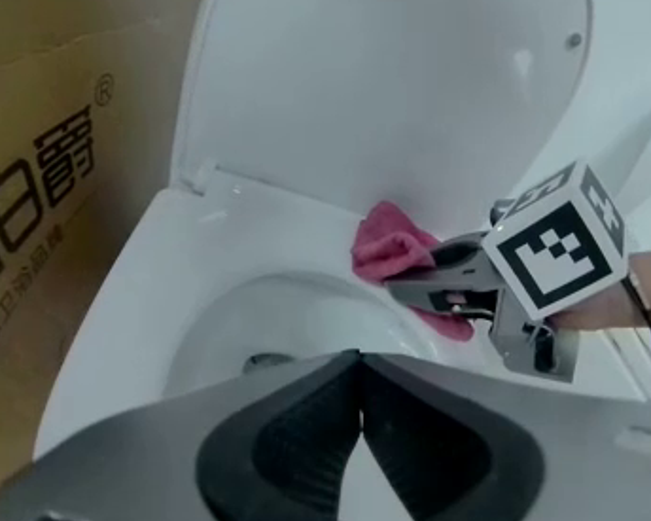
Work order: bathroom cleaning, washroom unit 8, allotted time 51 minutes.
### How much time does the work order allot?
51 minutes

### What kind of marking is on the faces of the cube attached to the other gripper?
The cube's faces carry blocky, pixelated black-and-white square markers.

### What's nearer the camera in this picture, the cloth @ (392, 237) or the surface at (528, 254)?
The surface at (528, 254).

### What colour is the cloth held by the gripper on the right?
The cloth is pinkish red.

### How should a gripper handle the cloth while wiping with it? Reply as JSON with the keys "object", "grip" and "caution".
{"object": "cloth", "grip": "pinch a bunched fold firmly between the fingers", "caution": "press lightly so the hard jaws do not scrape the surface"}

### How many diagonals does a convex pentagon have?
Five diagonals

